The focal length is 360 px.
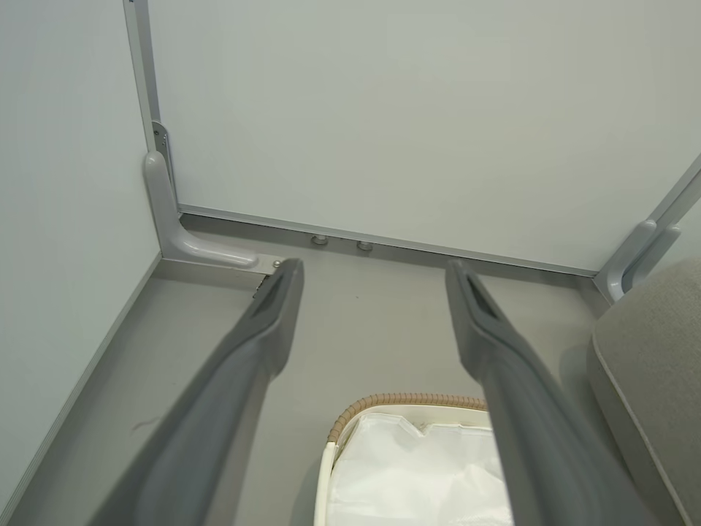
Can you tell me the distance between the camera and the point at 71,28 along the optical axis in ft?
0.996

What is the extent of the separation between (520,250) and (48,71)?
2.629ft

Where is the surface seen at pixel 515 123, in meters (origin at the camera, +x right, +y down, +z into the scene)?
(0.279, -0.235, 0.576)

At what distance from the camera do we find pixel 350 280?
2.446 feet

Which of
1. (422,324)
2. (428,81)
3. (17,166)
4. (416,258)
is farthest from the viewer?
(416,258)

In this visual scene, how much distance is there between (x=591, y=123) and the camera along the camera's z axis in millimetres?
573

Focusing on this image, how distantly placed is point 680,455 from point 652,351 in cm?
13.2

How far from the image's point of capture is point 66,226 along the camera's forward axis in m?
0.353

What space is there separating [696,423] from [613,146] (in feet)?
1.494

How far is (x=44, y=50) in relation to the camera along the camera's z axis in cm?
28.0

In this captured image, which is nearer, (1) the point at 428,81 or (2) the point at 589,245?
(1) the point at 428,81

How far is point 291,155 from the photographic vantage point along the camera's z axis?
61.9cm

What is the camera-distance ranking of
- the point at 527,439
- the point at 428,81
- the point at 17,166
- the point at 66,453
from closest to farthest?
1. the point at 527,439
2. the point at 17,166
3. the point at 66,453
4. the point at 428,81

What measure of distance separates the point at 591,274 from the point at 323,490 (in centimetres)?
79.7

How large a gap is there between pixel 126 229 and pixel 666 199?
96.5 centimetres

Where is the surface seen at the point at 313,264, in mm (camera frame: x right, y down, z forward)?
(-76, 2, 757)

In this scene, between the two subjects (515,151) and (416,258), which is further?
(416,258)

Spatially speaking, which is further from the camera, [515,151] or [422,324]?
[422,324]

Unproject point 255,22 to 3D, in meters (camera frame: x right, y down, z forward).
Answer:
(-0.133, -0.337, 0.481)

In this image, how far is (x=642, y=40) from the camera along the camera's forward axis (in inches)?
19.17

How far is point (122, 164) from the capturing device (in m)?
0.431

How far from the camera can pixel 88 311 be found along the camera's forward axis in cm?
41.8

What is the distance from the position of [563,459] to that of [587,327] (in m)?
0.878
